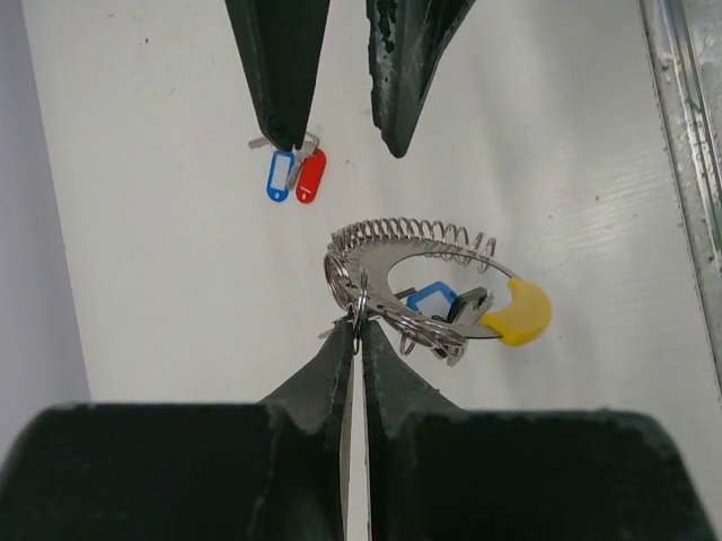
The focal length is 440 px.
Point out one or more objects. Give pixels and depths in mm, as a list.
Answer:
- keys (291,174): 394 mm
- tabletop (137,282): 536 mm

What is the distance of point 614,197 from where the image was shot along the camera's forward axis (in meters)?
0.27

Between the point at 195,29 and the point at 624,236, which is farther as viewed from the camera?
the point at 195,29

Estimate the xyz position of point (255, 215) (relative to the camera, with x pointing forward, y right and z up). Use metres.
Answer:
(0.425, -0.102, 0.057)

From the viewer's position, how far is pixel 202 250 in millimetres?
468

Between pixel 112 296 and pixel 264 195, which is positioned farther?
pixel 112 296

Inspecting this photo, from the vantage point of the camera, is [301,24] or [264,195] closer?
[301,24]

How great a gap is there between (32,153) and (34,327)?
247mm

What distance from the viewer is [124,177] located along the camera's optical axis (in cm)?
53.2

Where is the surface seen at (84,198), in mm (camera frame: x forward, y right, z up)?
(583, -369, 101)

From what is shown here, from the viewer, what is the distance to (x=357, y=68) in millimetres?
354

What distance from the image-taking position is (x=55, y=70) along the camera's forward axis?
1.952ft

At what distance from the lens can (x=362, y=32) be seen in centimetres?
34.8

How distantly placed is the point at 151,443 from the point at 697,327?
0.30 metres

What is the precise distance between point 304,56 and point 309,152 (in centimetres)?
27.5

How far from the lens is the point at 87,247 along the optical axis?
589 millimetres

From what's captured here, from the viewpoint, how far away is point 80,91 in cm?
56.6

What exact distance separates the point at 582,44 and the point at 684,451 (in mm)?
254
